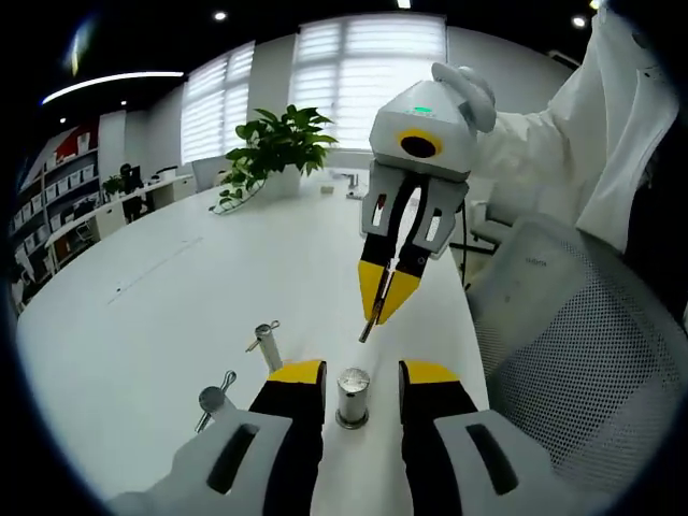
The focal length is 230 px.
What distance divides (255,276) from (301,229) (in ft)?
0.685

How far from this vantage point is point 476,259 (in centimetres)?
216.0

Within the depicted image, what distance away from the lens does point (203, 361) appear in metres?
0.183

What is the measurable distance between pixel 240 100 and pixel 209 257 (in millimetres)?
3132

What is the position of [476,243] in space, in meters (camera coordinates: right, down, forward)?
(1.296, -0.208, 2.260)

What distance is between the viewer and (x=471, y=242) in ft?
7.433

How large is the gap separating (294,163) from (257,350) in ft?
2.264

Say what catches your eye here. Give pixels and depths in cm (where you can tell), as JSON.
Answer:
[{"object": "grey mesh chair", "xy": [581, 356]}, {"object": "thin cotter pin", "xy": [371, 320], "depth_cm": 17.7}, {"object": "bare upright metal pin", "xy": [354, 397], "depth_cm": 12.2}]

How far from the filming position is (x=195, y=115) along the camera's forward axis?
2415mm

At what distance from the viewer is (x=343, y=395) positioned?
0.408 ft

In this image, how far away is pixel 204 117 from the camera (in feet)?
7.896

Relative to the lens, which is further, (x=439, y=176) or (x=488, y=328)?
(x=488, y=328)

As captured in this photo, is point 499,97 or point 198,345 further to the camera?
point 499,97

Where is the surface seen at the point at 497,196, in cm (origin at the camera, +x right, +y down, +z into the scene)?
(129.5, -61.8, 178.4)

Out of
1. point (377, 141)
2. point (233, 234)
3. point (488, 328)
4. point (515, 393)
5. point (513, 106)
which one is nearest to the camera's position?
point (377, 141)

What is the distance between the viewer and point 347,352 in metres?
0.222

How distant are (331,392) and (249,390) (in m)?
0.076

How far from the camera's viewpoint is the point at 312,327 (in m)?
0.251
